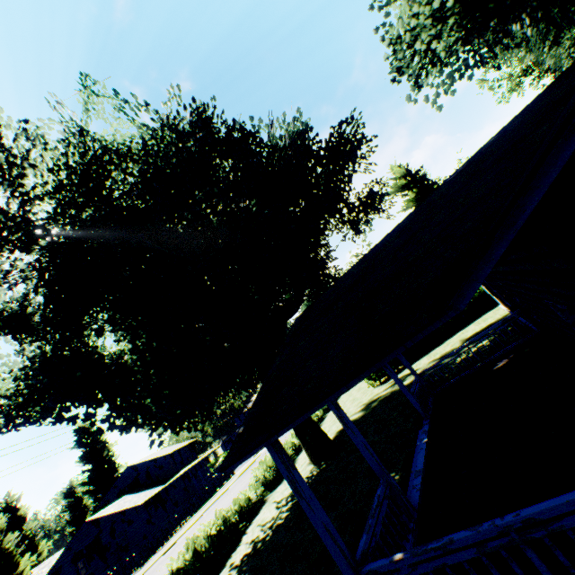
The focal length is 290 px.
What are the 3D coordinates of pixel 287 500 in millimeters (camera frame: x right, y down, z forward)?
(22, 10460, 14094)

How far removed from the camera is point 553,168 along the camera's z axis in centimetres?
270

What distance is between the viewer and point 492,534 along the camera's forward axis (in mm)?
3551

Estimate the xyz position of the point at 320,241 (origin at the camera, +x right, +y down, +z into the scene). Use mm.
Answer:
(2458, -3468, 21547)

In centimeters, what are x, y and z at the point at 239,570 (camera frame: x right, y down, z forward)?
(-180, 1060, 1079)

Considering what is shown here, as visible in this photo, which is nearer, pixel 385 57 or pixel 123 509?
pixel 385 57

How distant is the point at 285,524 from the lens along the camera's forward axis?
11695mm

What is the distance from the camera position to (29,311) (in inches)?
474

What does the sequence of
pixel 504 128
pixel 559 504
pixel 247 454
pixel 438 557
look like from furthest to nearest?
pixel 504 128 > pixel 438 557 > pixel 247 454 > pixel 559 504

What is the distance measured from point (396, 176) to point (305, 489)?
42.9 metres

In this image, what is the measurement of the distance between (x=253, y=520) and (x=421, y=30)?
80.3 feet

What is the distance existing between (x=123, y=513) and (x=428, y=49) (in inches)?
1978

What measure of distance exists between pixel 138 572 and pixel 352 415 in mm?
21743

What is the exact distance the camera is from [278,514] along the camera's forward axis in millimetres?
13250

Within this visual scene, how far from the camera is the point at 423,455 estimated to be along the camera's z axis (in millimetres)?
8570

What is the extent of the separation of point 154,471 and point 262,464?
3423 cm

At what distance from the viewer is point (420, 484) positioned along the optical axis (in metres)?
7.36

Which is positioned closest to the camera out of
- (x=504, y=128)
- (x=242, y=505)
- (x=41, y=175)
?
(x=504, y=128)

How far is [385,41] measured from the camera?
46.0ft

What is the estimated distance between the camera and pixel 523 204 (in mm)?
2818

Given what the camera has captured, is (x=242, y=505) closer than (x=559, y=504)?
No

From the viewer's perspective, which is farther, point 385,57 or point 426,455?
point 385,57

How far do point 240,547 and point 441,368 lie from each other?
1335cm
